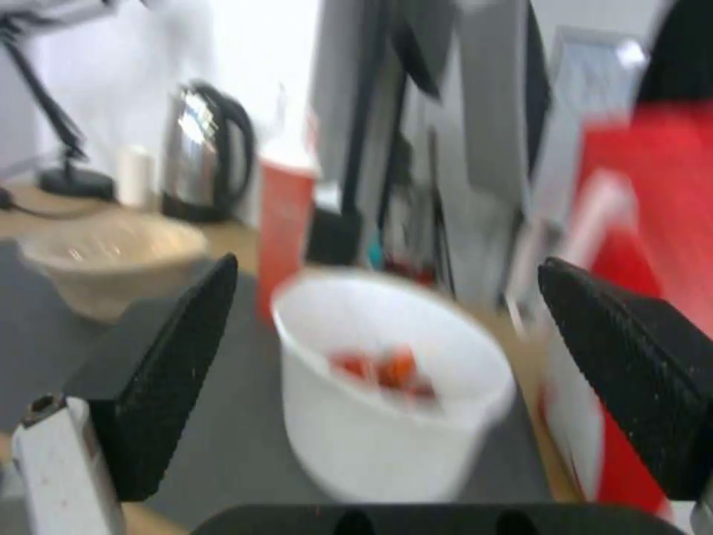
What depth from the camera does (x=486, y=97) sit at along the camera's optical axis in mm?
1759

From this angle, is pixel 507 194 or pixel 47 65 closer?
pixel 47 65

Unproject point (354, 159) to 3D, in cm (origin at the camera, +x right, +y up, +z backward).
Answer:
(-0.9, 21.7, -97.9)

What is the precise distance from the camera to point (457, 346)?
427mm

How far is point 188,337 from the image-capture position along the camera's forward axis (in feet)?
0.294

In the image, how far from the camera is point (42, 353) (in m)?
0.354

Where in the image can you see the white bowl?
(387, 400)

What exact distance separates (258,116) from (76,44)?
1.891 ft

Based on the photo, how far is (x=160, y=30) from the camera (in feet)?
3.045

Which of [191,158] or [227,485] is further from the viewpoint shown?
[191,158]

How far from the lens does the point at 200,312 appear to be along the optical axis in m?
0.096

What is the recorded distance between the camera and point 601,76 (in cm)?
256.7

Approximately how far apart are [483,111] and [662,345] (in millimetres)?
1911

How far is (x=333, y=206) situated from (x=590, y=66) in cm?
264.8

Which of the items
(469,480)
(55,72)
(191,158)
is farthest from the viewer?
(55,72)

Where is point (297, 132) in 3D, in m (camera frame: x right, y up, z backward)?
(-0.080, 0.133, -0.478)

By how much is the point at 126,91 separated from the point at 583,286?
118.8 centimetres

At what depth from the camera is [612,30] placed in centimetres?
262.2
